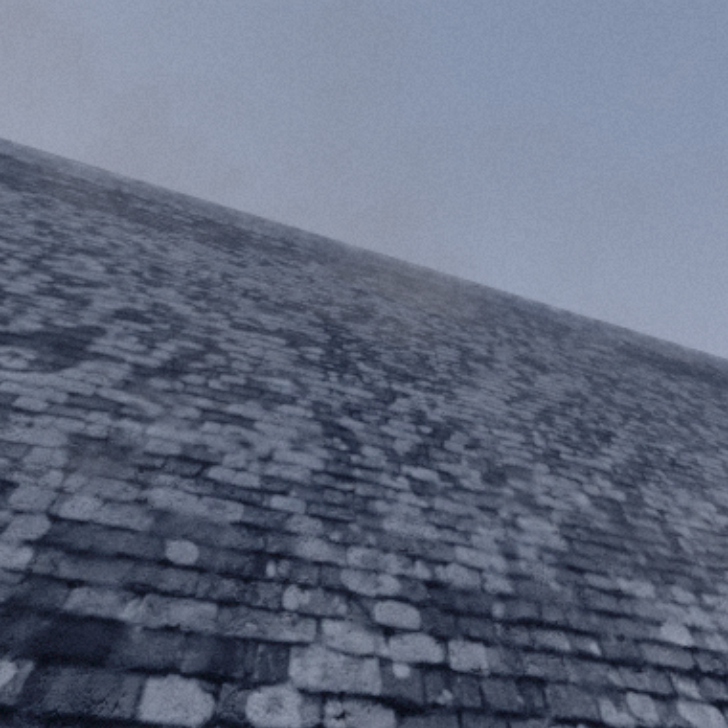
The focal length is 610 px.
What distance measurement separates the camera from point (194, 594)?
3915 millimetres

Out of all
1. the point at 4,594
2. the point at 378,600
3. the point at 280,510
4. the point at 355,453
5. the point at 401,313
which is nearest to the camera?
the point at 4,594

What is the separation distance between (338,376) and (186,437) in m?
2.04

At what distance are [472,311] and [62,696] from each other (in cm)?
805

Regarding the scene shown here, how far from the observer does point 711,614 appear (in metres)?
4.99

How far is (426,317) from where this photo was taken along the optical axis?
924cm

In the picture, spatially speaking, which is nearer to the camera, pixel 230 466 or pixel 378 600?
pixel 378 600

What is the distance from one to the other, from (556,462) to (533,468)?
1.28ft

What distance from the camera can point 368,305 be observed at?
29.5ft

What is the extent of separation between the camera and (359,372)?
6.99 metres

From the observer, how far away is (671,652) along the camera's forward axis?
449 cm

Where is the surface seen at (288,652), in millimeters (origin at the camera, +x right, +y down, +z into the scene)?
(-432, 1733, 3727)

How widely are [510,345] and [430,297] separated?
1.68 metres

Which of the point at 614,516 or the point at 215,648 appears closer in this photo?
the point at 215,648

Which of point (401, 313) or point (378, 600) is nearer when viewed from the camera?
point (378, 600)

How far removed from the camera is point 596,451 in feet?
22.5

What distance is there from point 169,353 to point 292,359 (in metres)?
1.25

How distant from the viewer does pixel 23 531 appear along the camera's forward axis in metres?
4.01

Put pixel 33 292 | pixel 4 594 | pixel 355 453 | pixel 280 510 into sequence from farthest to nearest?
pixel 33 292, pixel 355 453, pixel 280 510, pixel 4 594

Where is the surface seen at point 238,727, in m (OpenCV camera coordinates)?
(-0.64, 1.91, 3.29)

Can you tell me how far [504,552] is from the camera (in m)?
4.97

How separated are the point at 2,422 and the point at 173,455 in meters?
1.17

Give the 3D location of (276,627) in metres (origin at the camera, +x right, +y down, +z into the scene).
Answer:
(-0.52, 1.63, 3.86)
